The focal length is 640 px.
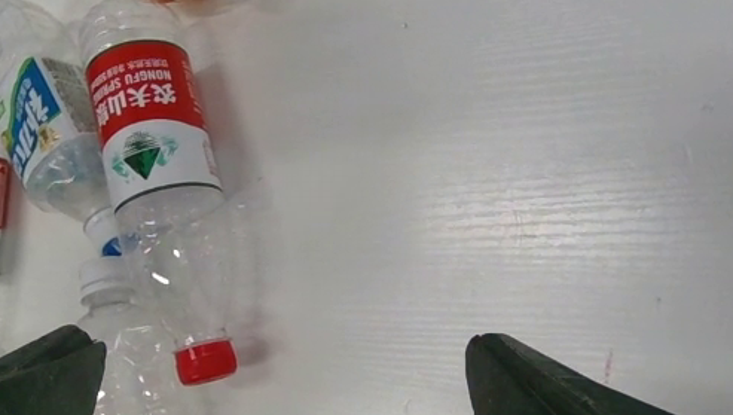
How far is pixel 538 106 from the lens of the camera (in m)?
0.308

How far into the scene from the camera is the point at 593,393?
0.102 metres

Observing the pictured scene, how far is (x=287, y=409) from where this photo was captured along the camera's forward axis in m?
0.347

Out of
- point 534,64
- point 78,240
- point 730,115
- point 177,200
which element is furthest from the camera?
point 78,240

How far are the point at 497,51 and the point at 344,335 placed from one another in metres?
0.160

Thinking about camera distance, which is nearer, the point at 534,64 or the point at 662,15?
the point at 662,15

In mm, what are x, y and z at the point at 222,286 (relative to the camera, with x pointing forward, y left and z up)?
(344, 80, -43)

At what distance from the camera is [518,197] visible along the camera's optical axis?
12.11 inches

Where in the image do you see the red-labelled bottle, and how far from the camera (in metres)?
(149,142), 0.337 metres

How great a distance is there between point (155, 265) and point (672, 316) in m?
0.245

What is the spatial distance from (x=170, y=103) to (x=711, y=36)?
0.843ft

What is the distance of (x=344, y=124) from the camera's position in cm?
35.3

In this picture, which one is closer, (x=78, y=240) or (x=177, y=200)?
(x=177, y=200)

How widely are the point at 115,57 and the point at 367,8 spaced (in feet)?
0.466

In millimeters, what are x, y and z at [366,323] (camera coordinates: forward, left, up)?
(332, 1, -60)

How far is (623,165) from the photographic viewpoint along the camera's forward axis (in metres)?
0.290

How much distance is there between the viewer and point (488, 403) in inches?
5.27

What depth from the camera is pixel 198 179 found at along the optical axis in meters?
0.343
